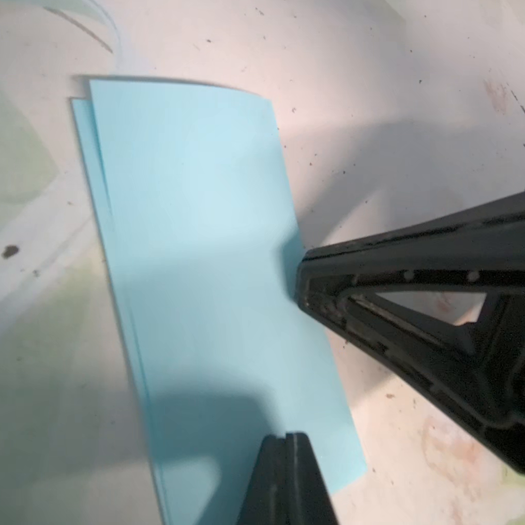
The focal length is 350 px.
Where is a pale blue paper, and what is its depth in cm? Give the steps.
Position in the image: (230, 356)
Opposite edges: (119, 314), (288, 277)
Span in pixels = sqrt((288 - 119)**2 + (314 - 277)**2) = 173 px
Real span ~ 5.0 cm
Depth = focal length * real span / span in pixels = 350 * 5.0 / 173 = 10.1 cm
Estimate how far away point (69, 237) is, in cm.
8.7
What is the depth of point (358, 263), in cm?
9.7
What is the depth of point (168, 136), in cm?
10.6
